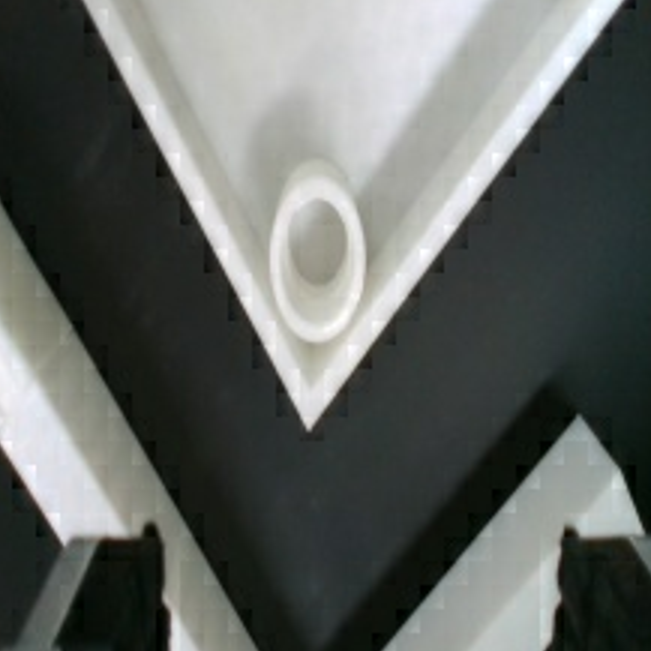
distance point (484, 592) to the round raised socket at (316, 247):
4.1 inches.
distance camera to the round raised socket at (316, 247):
7.2 inches.
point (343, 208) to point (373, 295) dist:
0.8 inches.
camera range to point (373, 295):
6.5 inches.
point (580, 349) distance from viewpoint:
7.7 inches.
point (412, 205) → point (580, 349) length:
3.2 inches.
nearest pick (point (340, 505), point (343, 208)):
Point (343, 208).
